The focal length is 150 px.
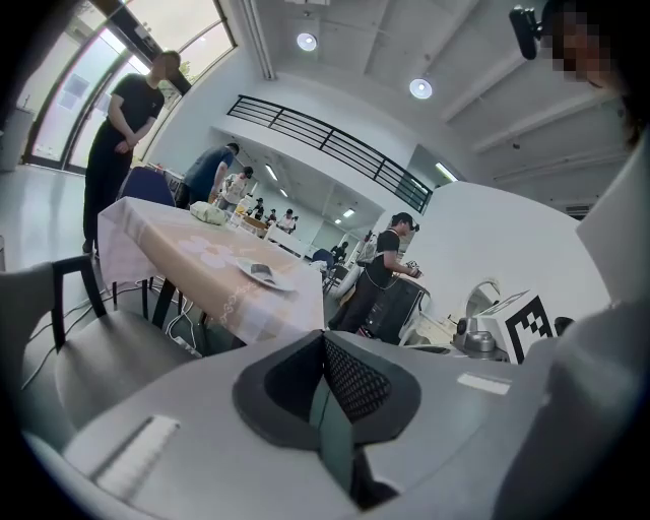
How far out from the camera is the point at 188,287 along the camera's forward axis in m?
0.248

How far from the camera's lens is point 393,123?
319.4 centimetres

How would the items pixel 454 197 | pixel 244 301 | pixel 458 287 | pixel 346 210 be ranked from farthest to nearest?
pixel 346 210
pixel 454 197
pixel 458 287
pixel 244 301

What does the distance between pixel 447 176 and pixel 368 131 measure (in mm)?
2718

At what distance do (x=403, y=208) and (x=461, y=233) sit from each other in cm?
161.7

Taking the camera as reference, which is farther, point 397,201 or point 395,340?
point 397,201

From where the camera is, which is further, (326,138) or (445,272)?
(326,138)

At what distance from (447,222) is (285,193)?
474.8 centimetres

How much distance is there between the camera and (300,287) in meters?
0.478

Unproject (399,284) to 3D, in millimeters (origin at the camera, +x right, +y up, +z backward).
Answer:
(1085, -397, -2082)

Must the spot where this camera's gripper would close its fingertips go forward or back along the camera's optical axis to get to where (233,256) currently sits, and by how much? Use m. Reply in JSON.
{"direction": "forward", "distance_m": 0.292}

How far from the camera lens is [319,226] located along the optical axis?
5126mm

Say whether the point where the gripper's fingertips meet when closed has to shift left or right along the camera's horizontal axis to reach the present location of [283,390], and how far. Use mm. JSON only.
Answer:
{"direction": "left", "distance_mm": 29}

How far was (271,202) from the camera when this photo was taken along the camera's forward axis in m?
5.004

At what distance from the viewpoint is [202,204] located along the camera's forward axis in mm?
524

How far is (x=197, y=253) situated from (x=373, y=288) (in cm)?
149.6

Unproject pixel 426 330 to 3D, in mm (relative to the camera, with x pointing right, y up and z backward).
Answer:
(1289, -933, -1642)

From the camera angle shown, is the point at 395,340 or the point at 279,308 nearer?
the point at 279,308

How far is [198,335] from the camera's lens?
76.1cm

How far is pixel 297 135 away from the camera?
10.480ft

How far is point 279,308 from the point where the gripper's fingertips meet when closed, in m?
0.216

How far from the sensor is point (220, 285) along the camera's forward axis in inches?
10.03

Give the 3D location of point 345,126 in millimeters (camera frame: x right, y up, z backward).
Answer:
(530, 3337, -3177)

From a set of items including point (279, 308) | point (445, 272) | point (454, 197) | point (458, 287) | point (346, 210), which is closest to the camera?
point (279, 308)

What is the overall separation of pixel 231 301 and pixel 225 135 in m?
5.453

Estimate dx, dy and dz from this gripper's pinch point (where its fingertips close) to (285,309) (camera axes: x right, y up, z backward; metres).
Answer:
(-0.089, -0.054, -0.195)

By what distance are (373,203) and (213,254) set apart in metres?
3.752
